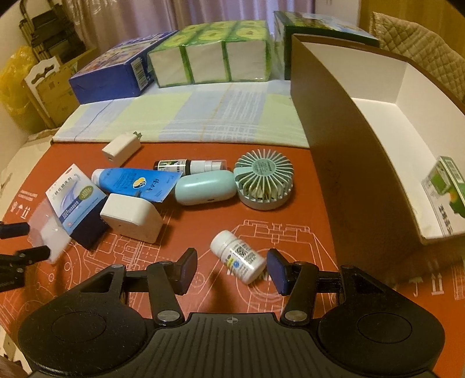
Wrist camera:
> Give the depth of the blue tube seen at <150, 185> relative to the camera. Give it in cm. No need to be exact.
The estimated depth of the blue tube seen at <150, 185> from the camera is 23 centimeters.
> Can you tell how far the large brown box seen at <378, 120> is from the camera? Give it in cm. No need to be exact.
The large brown box seen at <378, 120> has a depth from the camera of 30 centimeters.
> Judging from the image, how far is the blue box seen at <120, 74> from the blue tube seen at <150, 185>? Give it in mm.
A string stretched from the blue box seen at <120, 74> to the blue tube seen at <150, 185> would measure 332 millimeters.
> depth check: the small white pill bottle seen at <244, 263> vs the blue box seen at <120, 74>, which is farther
Out of the small white pill bottle seen at <244, 263> and the blue box seen at <120, 74>, the one further from the camera is the blue box.
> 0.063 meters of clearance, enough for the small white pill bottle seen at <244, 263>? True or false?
True.
